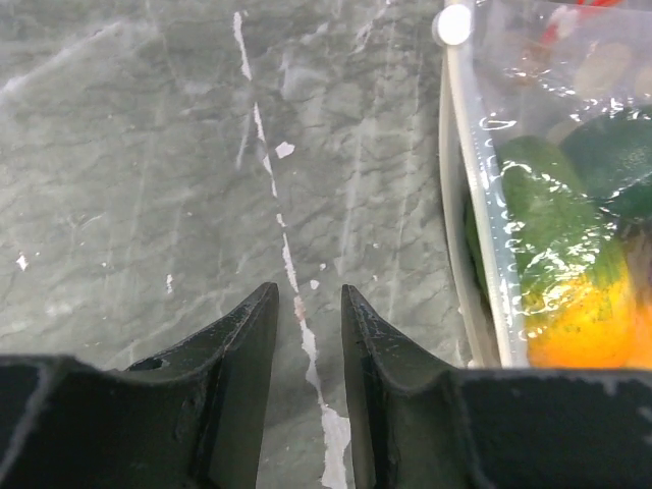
How far into the scene is point (106, 352), counting from the camera?
Options: 13.9 cm | 59.7 cm | 123.6 cm | 28.8 cm
Answer:
13.9 cm
Compared with point (335, 427), is point (434, 330) farther from the camera?
Options: No | Yes
Answer:
Yes
Has point (258, 192) got more than 8 cm of space between it and the camera?
Options: Yes | No
Answer:
Yes
the depth at point (239, 132)?
Options: 16.7 cm | 7.9 cm | 3.7 cm
Answer:
16.7 cm
Determine the distance from point (335, 427) to point (602, 242).
Options: 13.7 cm | 28.7 cm
Answer:
13.7 cm
